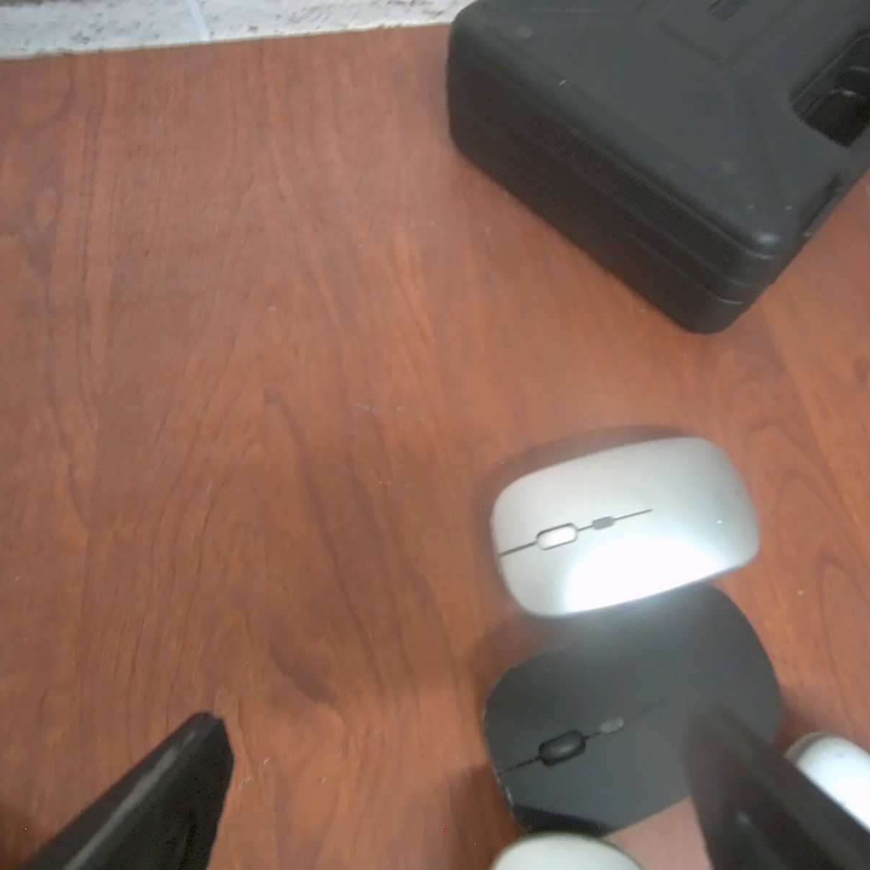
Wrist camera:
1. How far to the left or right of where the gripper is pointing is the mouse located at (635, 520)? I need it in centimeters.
That's 6.7 centimeters to the right.
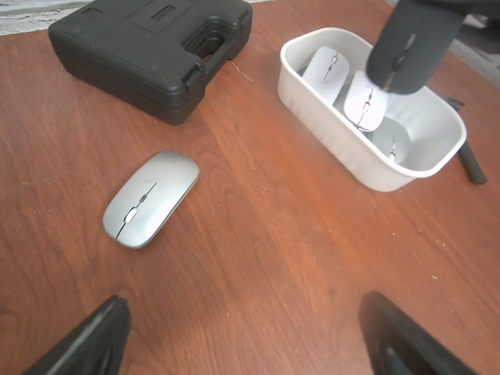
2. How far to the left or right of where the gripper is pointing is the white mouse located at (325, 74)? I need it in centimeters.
That's 11.1 centimeters to the right.
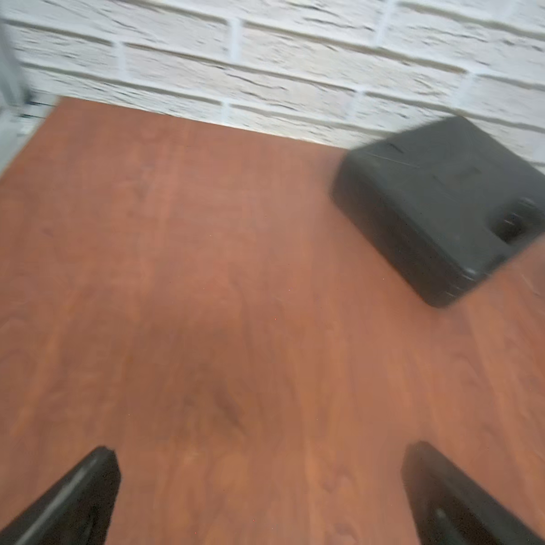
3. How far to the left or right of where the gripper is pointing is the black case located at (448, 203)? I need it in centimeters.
That's 19.1 centimeters to the right.
